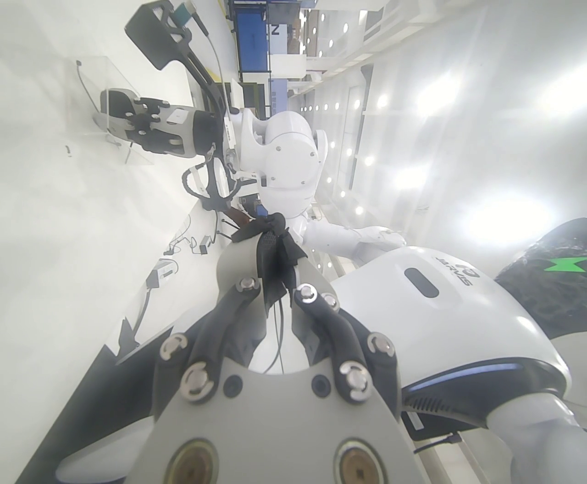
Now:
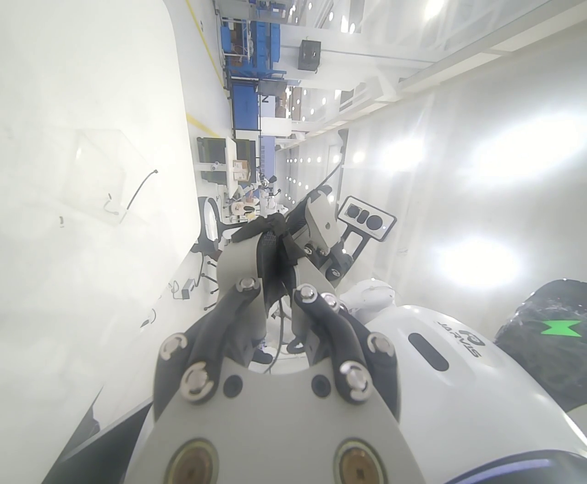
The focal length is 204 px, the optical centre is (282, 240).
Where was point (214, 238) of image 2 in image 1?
[226, 195]
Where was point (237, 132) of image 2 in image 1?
[244, 75]
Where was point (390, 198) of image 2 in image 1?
[415, 149]
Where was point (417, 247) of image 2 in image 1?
[438, 204]
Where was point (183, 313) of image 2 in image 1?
[203, 266]
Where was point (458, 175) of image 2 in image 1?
[500, 118]
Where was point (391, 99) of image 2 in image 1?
[429, 20]
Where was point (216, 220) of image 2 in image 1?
[227, 177]
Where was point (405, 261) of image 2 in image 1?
[423, 219]
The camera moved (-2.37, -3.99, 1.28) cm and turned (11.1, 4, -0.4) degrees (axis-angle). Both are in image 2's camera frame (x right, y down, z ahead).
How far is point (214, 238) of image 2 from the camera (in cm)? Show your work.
Same point in image 1: (226, 195)
Lens distortion: small
Without the rotation = (226, 195) rotated by (-11.1, -4, 0.4) degrees = (212, 234)
Disparity in y = 234 − 238 = -4 px, too small to triangulate
Estimated depth ≈ 246.4 cm
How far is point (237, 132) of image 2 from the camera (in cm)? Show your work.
Same point in image 1: (244, 75)
Lens distortion: small
Without the rotation = (244, 75) rotated by (-11.1, -4, 0.4) degrees = (236, 130)
Disparity in y = 130 − 132 = -2 px, too small to triangulate
Estimated depth ≈ 505.6 cm
